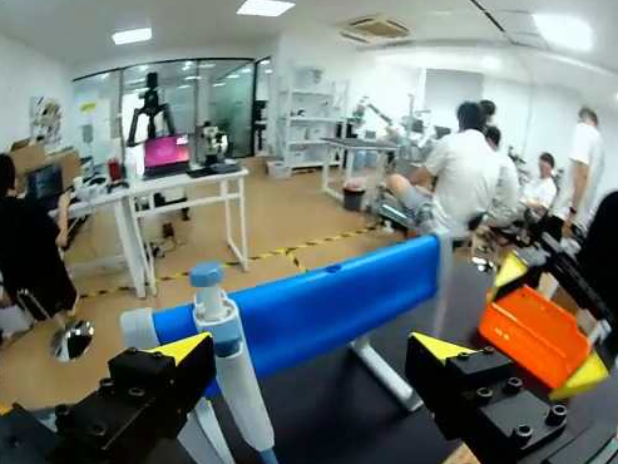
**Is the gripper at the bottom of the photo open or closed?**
The gripper is open, with its two jaws apart.

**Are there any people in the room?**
Yes, several people are in the room.

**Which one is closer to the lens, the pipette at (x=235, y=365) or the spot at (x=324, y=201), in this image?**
pipette at (x=235, y=365)

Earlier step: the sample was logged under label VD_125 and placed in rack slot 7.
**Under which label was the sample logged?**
The sample was logged under label VD_125.

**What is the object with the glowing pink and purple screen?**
A laptop

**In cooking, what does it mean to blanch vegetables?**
It means boiling them briefly and then cooling them quickly in ice water.

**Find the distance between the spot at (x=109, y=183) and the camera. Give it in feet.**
4.2

